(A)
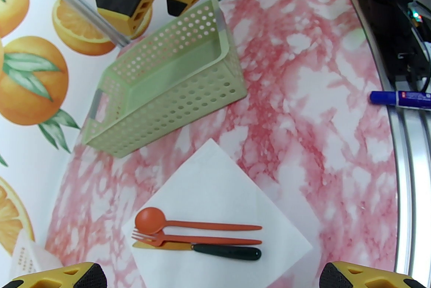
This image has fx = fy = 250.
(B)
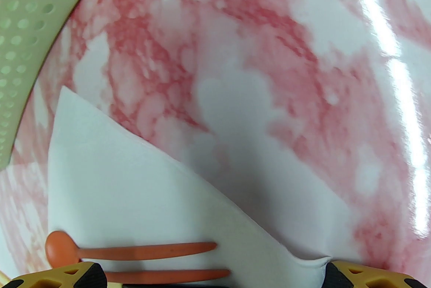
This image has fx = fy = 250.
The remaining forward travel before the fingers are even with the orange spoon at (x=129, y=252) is 0.038 m.
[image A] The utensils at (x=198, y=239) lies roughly 0.193 m from the fingertips.
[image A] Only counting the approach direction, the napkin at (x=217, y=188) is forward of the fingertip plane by 0.191 m.
